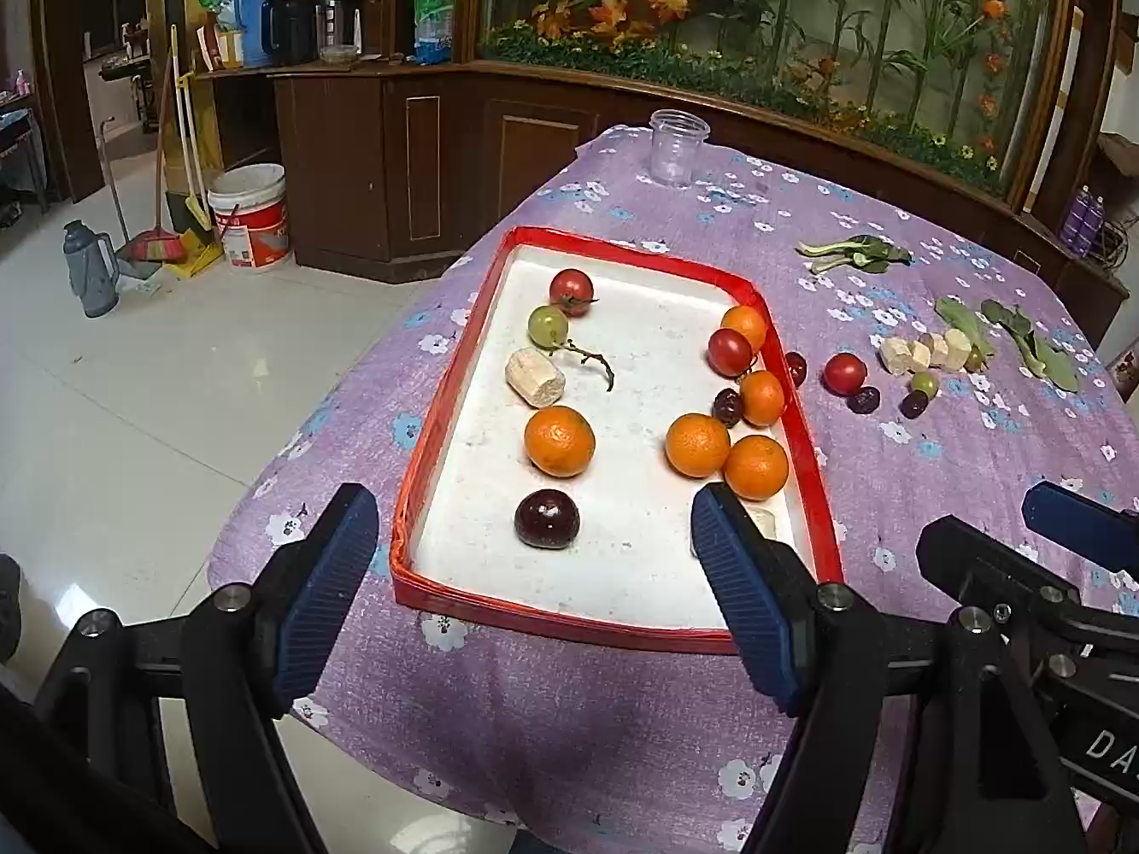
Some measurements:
The horizontal direction the bucket at [249, 214] must move in the image to reach the dark plum at [548, 519] is right.
With the bucket at [249, 214] as reference, camera depth of the red-rimmed white tray at [560, 619]: closer.
To reach the bucket at [249, 214], the red-rimmed white tray at [560, 619] would have to move horizontally in the image, toward the left.
Horizontal move in the image needed to bring the bucket at [249, 214] to the green grape at [548, 325]: right.
the depth move for the green grape at [548, 325] to reach the red-rimmed white tray at [560, 619], relative to the camera, is closer
the on-screen vertical direction for getting the bucket at [249, 214] to the dark plum at [548, 519] is down
toward the bucket at [249, 214], the camera-relative depth direction for the dark plum at [548, 519]: farther
